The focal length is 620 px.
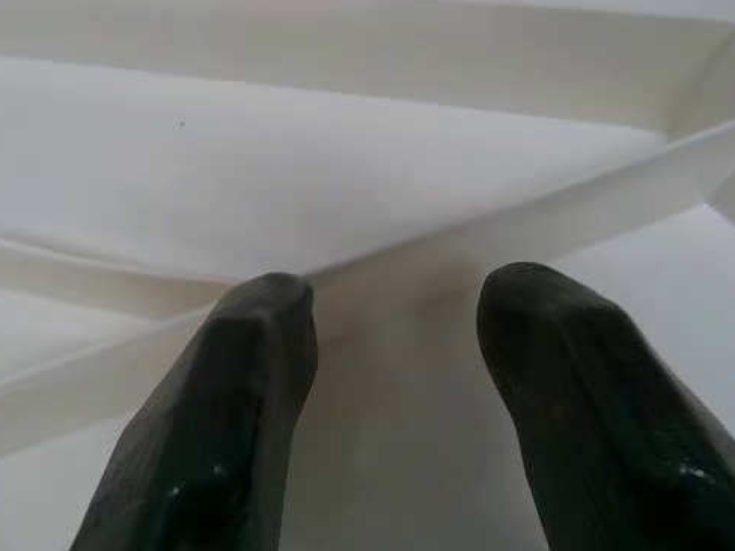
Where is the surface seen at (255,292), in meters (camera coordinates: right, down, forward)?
(-0.015, 0.002, 0.085)

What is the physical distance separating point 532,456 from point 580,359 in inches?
0.80

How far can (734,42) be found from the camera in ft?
0.40

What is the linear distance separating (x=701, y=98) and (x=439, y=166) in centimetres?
5.8

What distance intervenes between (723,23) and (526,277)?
7.9 centimetres

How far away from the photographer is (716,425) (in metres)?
0.06

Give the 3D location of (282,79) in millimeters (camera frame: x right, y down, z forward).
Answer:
(-22, -51, 155)

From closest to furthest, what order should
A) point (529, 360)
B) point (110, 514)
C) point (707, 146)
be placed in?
point (110, 514) → point (529, 360) → point (707, 146)

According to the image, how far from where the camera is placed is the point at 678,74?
5.22 inches

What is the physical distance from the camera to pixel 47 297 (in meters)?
0.13

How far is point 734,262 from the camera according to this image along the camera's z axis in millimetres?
126

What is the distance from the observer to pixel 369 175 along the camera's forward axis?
143 mm

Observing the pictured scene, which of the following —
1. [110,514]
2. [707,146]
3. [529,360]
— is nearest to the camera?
[110,514]

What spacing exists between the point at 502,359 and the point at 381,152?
6.9 centimetres

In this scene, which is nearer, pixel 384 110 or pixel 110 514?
pixel 110 514

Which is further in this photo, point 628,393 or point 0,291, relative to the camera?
point 0,291

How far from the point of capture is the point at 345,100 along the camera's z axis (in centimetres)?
15.5

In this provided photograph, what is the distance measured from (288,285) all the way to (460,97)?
8.1 cm

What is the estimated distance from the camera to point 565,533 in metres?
0.07

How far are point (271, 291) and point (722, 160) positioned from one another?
0.09 meters

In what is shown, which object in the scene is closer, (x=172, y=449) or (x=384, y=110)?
(x=172, y=449)

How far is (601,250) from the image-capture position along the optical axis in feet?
0.42

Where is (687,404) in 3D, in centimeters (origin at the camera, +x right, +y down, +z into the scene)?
(3.2, 1.3, 6.4)
